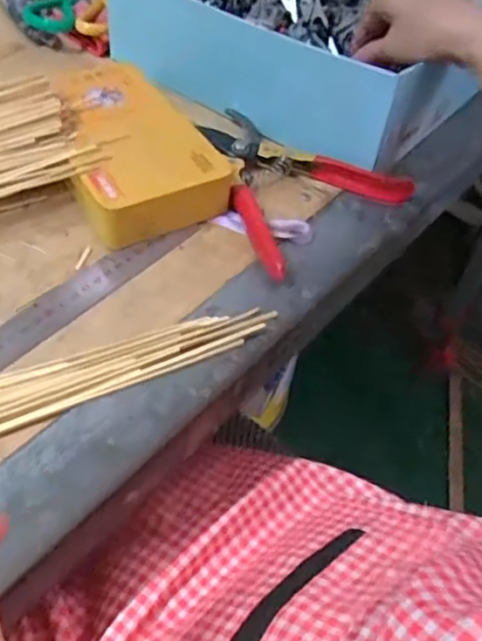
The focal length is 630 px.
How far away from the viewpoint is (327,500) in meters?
0.453

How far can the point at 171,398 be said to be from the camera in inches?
14.72

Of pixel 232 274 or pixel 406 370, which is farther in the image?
pixel 406 370

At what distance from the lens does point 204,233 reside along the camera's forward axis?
0.464m

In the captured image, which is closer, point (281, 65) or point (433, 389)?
point (281, 65)

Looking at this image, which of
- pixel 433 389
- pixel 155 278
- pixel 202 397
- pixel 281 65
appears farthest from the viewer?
pixel 433 389

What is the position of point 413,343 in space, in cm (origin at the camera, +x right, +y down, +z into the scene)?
(32.3, 4.2, 119.9)

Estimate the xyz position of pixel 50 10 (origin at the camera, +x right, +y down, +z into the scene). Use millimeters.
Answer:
(-208, -338, 670)

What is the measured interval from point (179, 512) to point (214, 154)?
0.259 m

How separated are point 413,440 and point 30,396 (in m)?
1.004

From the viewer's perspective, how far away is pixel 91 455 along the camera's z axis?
345 millimetres

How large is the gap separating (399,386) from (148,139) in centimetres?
88.4

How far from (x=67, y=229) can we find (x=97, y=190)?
48 millimetres

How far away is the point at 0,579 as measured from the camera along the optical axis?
299 millimetres

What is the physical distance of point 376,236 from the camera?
0.485 metres

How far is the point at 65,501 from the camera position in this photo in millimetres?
326

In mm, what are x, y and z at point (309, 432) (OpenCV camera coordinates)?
(132, 217, 1243)

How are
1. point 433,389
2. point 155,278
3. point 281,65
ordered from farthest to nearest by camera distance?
point 433,389 > point 281,65 > point 155,278

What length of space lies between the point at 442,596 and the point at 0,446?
232 mm

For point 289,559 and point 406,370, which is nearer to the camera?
point 289,559

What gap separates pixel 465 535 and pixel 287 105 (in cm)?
34.7

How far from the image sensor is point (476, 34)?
43.3cm

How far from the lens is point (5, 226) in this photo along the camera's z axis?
0.455 metres
